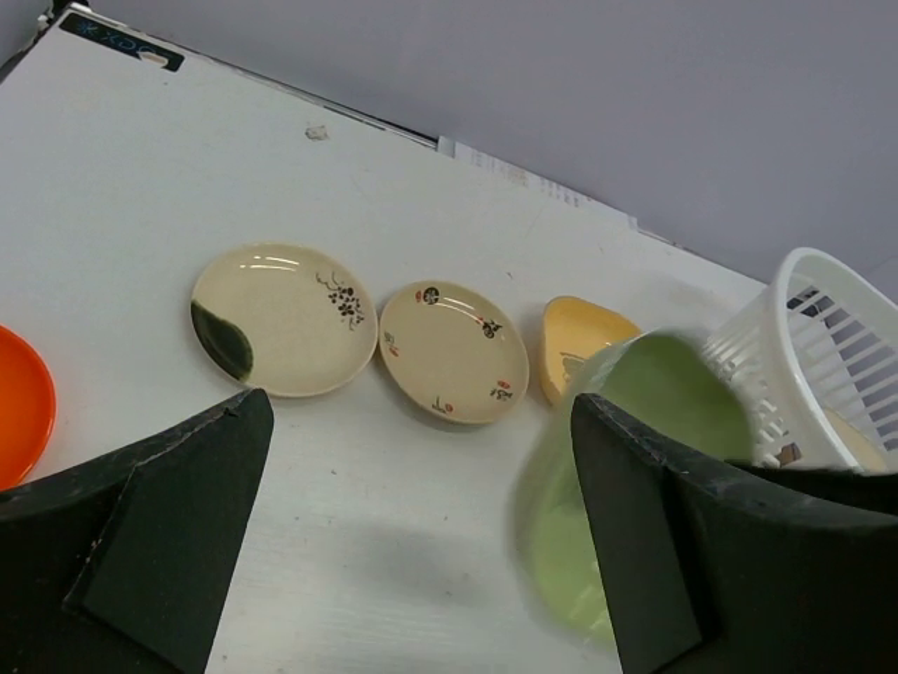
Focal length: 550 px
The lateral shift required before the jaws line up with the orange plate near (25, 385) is 26 cm left.
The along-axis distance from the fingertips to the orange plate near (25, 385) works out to 12 cm.
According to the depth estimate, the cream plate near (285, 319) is 46 cm from the camera.
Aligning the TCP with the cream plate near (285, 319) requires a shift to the left.
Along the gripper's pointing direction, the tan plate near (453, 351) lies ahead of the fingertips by 24 cm.
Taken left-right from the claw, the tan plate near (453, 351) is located 2 cm right.
